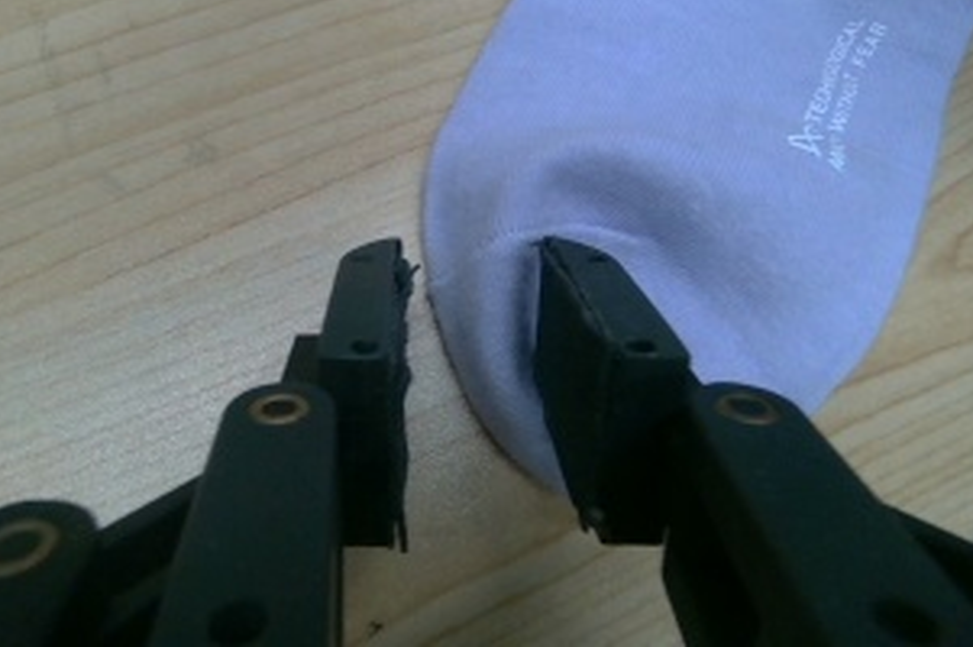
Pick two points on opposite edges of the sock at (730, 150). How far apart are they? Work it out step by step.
True size ≈ 8.1 cm
Edge pixels: (485, 51), (920, 227)
Apparent size = √((920 - 485)² + (227 - 51)²) = 469 px
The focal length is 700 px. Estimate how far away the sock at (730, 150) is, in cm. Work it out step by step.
Depth = focal length · true size / apparent size = 700 · 8.1 / 469 = 12.1 cm
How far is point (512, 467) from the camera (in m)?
0.108
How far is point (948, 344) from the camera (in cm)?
11.9
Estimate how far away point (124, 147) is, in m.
0.123
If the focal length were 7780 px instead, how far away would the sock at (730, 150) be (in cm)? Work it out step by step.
Depth = focal length · true size / apparent size = 7780 · 8.1 / 469 = 134.4 cm
